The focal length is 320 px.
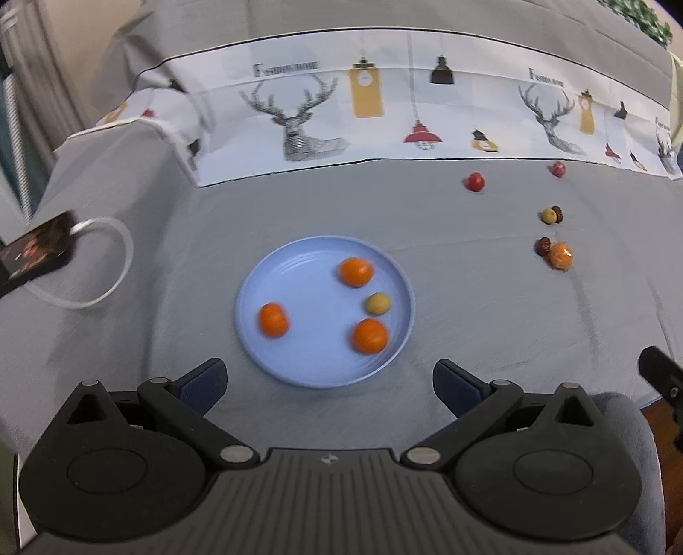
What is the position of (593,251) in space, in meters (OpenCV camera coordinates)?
(0.433, -0.055, 0.394)

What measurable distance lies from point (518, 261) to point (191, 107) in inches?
24.27

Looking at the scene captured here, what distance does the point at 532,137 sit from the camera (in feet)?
1.847

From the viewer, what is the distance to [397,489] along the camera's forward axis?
0.050 metres

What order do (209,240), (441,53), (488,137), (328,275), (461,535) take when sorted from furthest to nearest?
(488,137) > (441,53) > (209,240) > (328,275) > (461,535)

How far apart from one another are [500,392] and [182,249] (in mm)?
455

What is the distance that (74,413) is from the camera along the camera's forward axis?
0.209 feet

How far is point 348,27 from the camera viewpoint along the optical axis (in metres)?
0.463

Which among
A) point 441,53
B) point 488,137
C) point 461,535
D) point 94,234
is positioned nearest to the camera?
point 461,535

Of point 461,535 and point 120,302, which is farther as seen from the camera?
point 120,302

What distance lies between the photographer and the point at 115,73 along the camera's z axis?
462mm

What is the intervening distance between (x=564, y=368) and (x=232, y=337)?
15.80 inches

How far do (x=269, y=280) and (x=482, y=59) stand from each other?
0.625 m

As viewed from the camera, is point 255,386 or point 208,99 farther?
point 208,99

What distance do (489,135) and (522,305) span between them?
0.413 meters

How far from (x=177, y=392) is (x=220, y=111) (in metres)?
0.587

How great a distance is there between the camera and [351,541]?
3.8cm

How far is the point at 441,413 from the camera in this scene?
0.955ft

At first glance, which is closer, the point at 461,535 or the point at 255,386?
the point at 461,535

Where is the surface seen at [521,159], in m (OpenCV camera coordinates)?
(0.392, -0.261, 0.535)

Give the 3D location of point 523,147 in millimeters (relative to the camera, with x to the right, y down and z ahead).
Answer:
(415, -298, 551)

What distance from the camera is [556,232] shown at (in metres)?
0.421

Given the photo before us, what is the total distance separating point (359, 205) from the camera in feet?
1.540
